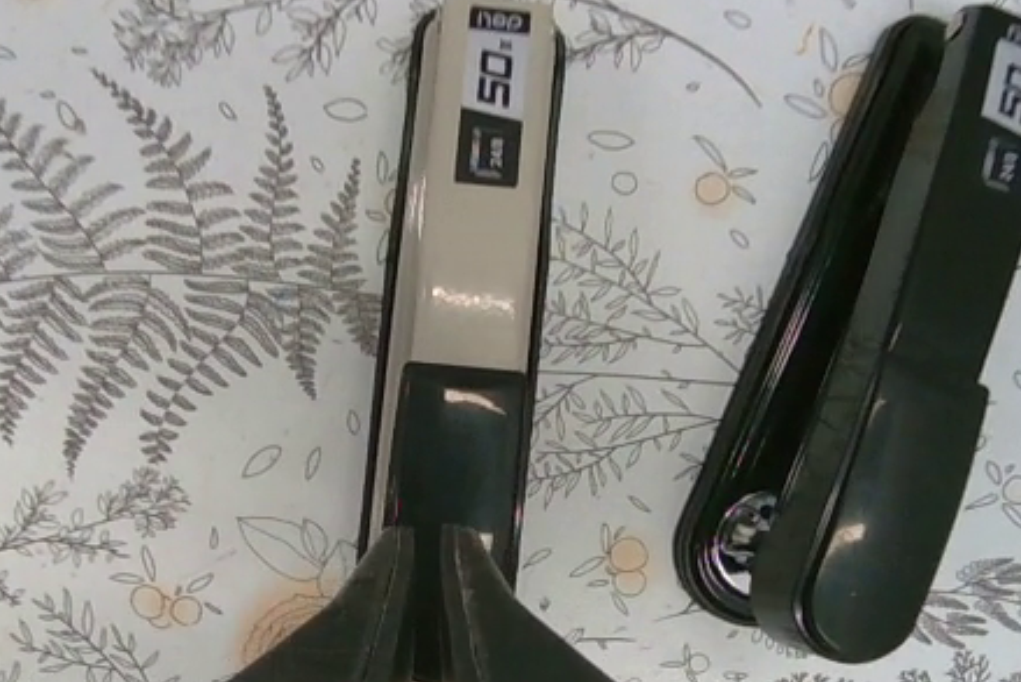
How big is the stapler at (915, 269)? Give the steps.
Actual size: about 14.2 cm
Edge pixels: (773, 635), (1014, 17)
Apparent size = sqrt((1014 - 773)^2 + (635 - 17)^2) = 663 px
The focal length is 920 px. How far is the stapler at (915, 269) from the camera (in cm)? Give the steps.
Distance = focal length * actual size / apparent size = 920 * 14.2 / 663 = 19.7 cm
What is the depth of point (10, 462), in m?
0.240
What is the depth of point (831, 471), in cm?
18.9
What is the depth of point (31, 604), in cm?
24.5
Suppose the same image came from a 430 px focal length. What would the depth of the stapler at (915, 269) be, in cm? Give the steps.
Distance = focal length * actual size / apparent size = 430 * 14.2 / 663 = 9.2 cm
